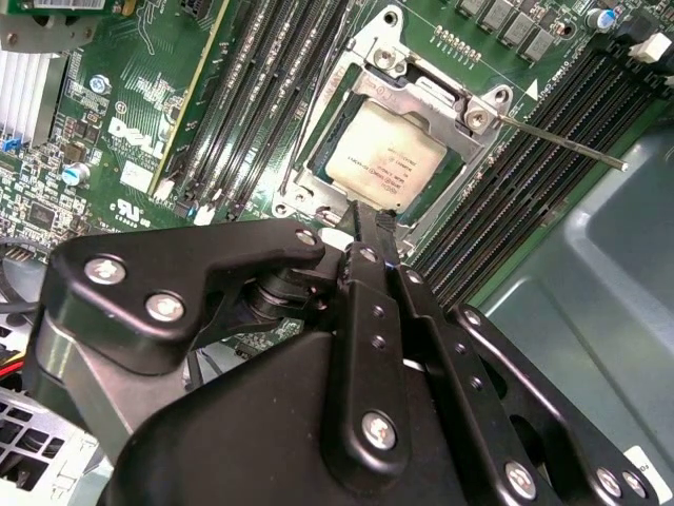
What's the range from the camera to pixel (573, 431)? I need it in centimeters. A rough figure will do. Return JSON.
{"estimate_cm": 9}
What's the range from the camera to the cpu cover at pixel (383, 156)? I need it in centimeters. A rough figure will do. Return JSON.
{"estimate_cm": 18}
What's the range from the camera to pixel (22, 32)? I need it in centimeters. A rough figure will do. Return JSON.
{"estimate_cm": 11}
What's the range from the camera to pixel (622, 79)? I need it in centimeters. A rough figure will do. Return JSON.
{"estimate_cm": 17}
What's the range from the camera to pixel (270, 30)? I need it in centimeters. A rough figure will do. Return JSON.
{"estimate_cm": 16}
What's the range from the camera to pixel (594, 411)? I need it in centimeters. A rough figure will do. Return JSON.
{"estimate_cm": 14}
